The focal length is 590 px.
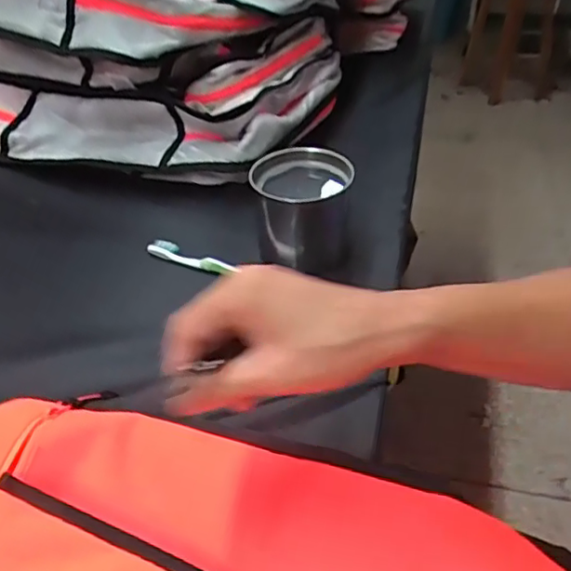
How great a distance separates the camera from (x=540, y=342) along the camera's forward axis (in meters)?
0.342

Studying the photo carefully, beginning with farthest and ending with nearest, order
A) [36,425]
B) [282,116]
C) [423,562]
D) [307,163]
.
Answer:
[282,116] → [307,163] → [36,425] → [423,562]

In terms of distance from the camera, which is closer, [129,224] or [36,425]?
[36,425]

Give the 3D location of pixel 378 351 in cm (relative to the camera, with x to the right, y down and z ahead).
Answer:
(4.8, 3.3, 30.3)

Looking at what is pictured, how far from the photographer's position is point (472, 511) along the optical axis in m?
0.389

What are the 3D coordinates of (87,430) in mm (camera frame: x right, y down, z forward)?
(-137, 100, 410)

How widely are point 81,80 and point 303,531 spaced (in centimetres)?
64.8

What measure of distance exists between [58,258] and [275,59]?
37.7 centimetres

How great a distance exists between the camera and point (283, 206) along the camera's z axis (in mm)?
564

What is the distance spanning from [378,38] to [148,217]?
623 mm

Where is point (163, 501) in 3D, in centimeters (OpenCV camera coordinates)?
(-7.9, 13.9, 38.1)

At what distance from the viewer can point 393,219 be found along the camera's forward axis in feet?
2.299

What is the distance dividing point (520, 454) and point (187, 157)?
96.6cm

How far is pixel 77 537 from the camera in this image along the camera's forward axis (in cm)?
34.3

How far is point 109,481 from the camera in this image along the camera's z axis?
38.5cm

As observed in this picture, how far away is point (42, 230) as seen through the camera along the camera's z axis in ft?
2.312

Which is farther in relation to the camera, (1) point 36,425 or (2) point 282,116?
(2) point 282,116

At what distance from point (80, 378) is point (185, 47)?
409 mm

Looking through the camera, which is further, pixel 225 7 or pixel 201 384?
pixel 225 7

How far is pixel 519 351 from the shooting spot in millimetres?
342

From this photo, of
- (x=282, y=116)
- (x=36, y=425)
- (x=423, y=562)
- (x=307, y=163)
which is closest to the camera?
(x=423, y=562)

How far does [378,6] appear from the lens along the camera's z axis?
41.62 inches

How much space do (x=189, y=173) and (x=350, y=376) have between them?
1.555 feet
